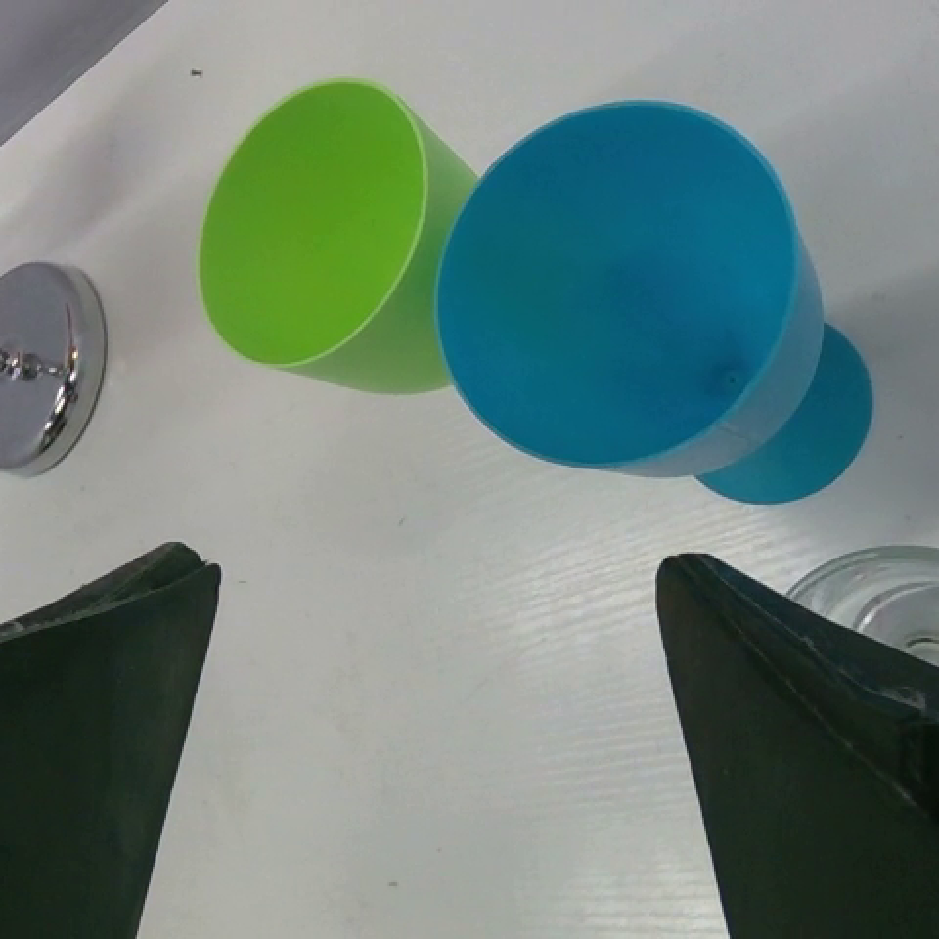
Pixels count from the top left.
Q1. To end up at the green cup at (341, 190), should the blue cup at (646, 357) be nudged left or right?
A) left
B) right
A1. A

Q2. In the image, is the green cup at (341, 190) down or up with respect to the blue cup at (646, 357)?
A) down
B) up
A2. B

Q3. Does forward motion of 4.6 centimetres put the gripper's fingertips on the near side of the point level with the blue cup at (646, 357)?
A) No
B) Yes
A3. B

